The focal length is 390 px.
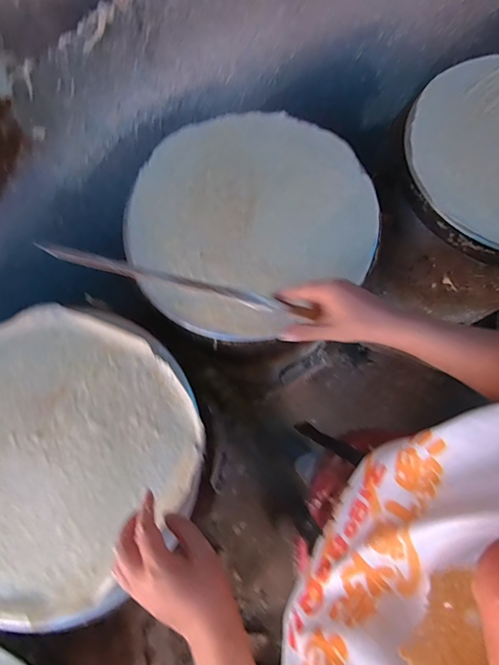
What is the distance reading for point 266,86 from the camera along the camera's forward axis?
2.643 feet

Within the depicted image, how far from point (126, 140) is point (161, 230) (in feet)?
0.76

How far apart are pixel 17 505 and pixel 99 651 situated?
10.15 inches

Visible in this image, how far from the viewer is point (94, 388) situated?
0.50 metres

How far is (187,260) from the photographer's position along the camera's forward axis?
1.815 feet

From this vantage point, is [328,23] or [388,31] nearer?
[328,23]

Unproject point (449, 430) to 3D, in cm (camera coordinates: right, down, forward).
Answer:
(14.7, 7.2, 28.4)

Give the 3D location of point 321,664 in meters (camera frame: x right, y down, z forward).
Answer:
(0.047, 0.218, 0.255)

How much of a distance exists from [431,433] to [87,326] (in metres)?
0.42

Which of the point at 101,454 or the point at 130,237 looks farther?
the point at 130,237

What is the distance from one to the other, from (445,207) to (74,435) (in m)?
0.61

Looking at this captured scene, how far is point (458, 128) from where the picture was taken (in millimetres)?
600

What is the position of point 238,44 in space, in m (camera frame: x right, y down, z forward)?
(-0.020, -0.516, 0.695)

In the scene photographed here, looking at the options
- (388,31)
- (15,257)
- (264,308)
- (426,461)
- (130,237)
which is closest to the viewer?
(426,461)

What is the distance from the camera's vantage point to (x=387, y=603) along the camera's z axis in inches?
9.99

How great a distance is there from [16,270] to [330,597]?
66.4cm

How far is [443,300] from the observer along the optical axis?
75.3 cm

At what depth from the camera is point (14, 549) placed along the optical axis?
0.45 m

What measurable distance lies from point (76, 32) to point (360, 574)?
2.272 ft

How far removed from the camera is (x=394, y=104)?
1021 mm

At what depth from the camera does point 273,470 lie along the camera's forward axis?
124.7cm

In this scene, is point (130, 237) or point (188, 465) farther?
point (130, 237)

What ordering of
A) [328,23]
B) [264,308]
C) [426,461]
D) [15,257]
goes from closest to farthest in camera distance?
[426,461] < [264,308] < [15,257] < [328,23]
